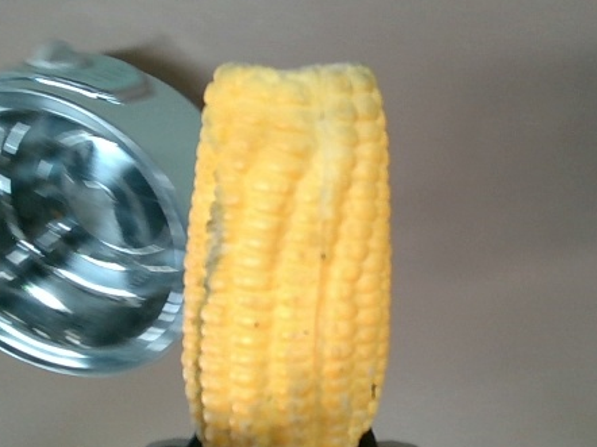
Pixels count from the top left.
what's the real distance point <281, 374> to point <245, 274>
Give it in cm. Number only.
2.2
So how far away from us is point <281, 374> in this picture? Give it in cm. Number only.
10.9
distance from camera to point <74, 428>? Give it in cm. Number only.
68.3
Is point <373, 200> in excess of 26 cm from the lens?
No
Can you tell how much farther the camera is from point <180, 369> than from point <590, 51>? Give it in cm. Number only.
21.1
